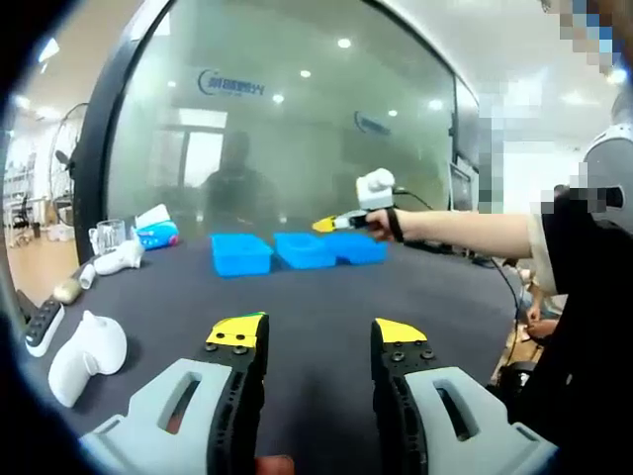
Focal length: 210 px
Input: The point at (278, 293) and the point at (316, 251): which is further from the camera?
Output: The point at (316, 251).
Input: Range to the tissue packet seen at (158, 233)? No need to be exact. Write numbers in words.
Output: Seventeen inches.
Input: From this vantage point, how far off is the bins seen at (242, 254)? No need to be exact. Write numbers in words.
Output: Fifteen inches.
